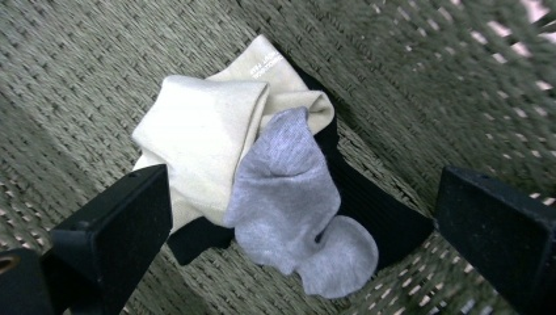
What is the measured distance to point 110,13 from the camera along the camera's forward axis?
209 millimetres

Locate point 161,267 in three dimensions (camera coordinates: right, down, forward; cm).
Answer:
(-8.7, 8.3, 21.4)

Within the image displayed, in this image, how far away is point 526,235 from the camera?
0.203 feet

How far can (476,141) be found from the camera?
0.544 ft

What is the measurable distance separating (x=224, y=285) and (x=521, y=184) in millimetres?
200

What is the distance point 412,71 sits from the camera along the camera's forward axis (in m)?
0.167

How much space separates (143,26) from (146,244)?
18.8cm

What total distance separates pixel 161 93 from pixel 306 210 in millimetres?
125

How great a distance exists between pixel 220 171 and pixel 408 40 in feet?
0.405

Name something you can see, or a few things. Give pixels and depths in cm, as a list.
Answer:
- cream sock [202,131]: 17.2 cm
- black sock [374,210]: 17.1 cm

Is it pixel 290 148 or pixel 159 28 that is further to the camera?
pixel 159 28

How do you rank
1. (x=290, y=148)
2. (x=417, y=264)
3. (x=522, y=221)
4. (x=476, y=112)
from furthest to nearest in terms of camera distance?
(x=417, y=264)
(x=476, y=112)
(x=290, y=148)
(x=522, y=221)

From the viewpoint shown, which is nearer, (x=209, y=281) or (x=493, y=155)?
(x=493, y=155)

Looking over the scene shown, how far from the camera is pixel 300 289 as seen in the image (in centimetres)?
20.7

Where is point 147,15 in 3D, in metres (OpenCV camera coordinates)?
(-0.095, -0.104, 0.207)

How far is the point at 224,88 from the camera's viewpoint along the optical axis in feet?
0.557

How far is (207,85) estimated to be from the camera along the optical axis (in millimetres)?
177

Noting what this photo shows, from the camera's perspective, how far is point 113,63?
212mm
